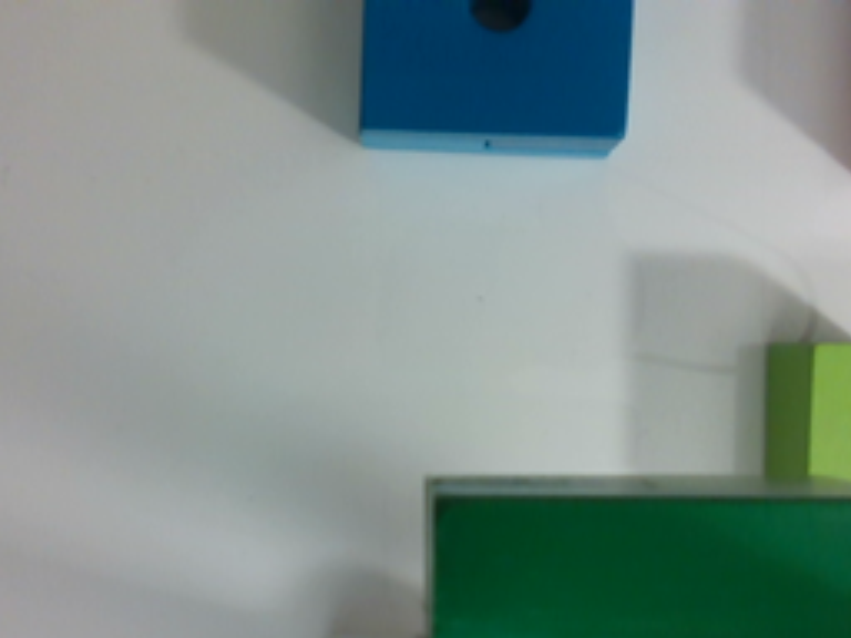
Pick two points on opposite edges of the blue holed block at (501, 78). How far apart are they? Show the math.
Actual size ≈ 6.9 cm
Edge pixels: (364, 78), (626, 78)
Apparent size = 626 − 364 = 262 px
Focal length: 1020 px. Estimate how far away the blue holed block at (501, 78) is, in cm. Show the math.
Depth = focal length × actual size / apparent size = 1020 × 6.9 / 262 = 26.9 cm
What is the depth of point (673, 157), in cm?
29.8
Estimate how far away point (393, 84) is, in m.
0.27
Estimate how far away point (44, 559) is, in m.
0.30
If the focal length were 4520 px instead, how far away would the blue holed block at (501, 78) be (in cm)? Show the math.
Depth = focal length × actual size / apparent size = 4520 × 6.9 / 262 = 119.0 cm
